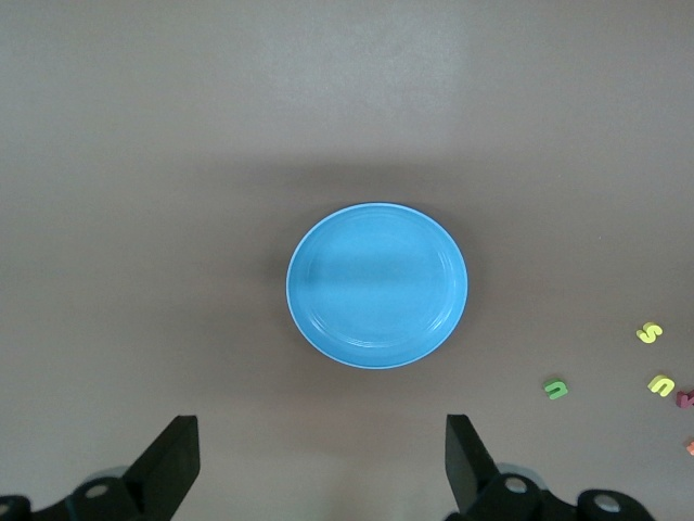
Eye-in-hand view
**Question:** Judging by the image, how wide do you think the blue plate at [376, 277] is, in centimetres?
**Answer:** Approximately 19.6cm

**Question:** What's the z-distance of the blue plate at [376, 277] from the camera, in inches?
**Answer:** Approximately 18.6in

